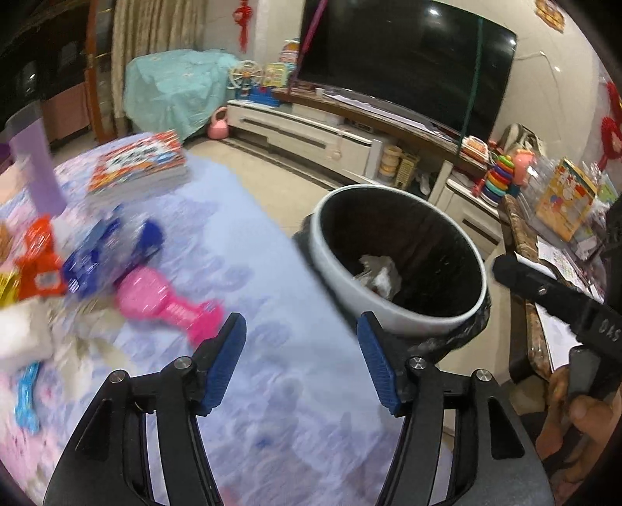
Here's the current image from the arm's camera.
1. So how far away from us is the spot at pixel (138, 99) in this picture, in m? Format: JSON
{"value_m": 1.311}
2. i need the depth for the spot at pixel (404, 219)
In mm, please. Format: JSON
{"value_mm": 306}
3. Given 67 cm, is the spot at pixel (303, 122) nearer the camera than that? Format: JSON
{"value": false}
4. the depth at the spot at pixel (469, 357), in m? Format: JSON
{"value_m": 0.450}
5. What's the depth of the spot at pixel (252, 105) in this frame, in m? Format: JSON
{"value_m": 1.370}
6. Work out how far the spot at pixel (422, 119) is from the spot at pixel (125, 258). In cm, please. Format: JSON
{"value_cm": 131.3}
